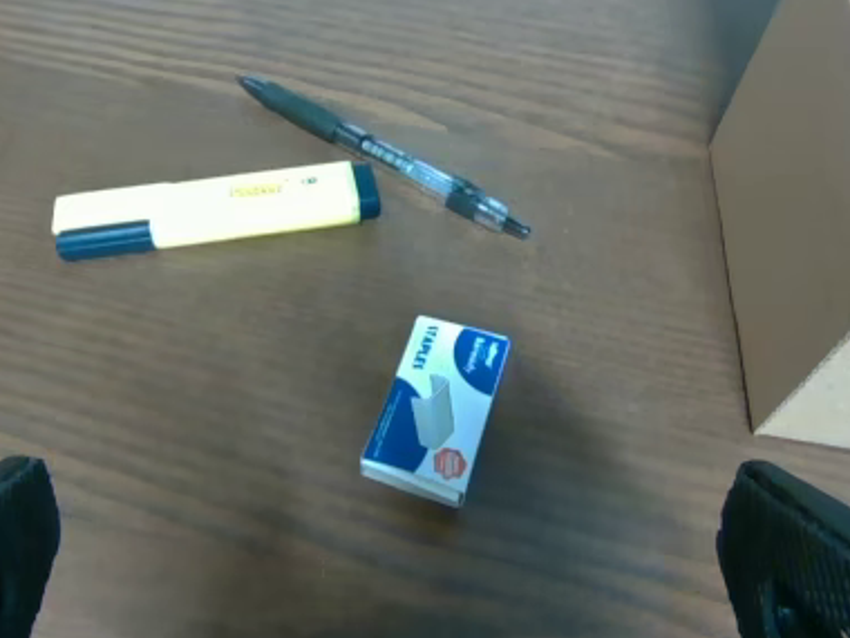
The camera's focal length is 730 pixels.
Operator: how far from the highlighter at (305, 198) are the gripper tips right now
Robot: 181 mm.
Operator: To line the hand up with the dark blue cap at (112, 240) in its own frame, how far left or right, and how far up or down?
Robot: 95 mm left / 40 mm down.
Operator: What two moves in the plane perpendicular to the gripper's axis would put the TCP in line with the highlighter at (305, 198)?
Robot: 28 mm left / 31 mm down.
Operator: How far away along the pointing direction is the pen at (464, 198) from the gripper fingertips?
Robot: 187 mm.
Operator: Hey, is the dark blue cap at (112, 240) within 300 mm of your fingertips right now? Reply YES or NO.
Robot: YES.
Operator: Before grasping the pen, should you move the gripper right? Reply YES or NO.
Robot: YES.
